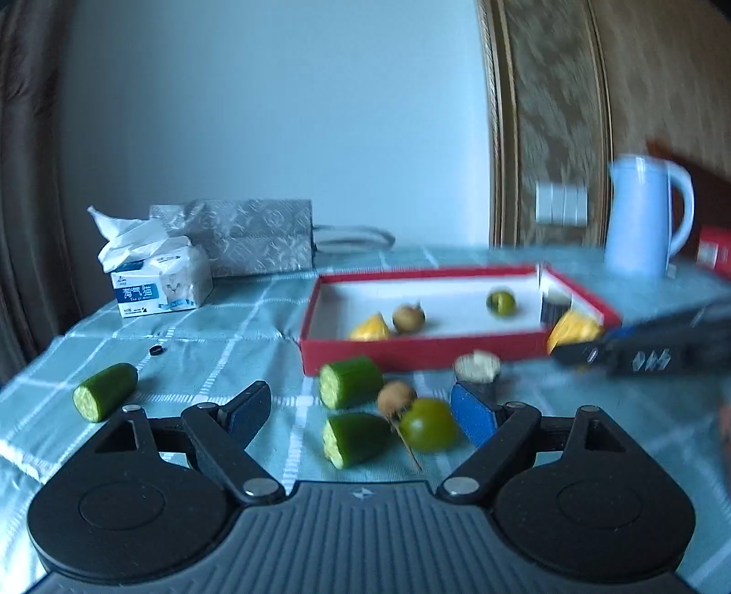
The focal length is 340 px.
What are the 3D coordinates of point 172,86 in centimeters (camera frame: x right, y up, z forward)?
(-51.1, 58.7, 67.3)

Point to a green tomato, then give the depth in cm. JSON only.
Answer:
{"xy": [428, 425], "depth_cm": 18.6}

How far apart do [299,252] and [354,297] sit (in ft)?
0.535

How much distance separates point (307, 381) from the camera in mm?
274

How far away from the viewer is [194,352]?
1.053 ft

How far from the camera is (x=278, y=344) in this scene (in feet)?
1.086

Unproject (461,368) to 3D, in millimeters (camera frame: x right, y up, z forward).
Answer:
(71, -45, 234)

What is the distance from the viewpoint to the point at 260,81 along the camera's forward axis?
2.297 feet

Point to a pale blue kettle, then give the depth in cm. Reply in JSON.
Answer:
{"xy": [644, 215], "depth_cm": 47.8}

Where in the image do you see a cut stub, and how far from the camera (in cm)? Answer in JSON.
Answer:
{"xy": [476, 368], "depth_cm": 23.0}

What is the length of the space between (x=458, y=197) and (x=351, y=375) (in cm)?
73.0

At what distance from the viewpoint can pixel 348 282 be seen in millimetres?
442

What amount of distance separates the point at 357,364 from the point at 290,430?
6.6cm

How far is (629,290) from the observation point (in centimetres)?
44.1

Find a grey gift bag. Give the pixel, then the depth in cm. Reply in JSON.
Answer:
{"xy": [256, 238], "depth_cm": 54.1}

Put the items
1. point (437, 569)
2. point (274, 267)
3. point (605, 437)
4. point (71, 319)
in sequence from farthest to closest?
point (71, 319)
point (274, 267)
point (605, 437)
point (437, 569)

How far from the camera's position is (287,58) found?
2.240ft

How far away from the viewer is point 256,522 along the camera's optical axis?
0.049 metres

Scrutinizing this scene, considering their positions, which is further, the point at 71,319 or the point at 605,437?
the point at 71,319

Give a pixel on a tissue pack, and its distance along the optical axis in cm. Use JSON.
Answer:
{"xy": [158, 281], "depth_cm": 40.1}

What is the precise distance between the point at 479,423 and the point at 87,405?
281 millimetres

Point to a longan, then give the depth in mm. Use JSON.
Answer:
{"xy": [395, 398], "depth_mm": 221}

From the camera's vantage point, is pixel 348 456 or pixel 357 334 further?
pixel 357 334
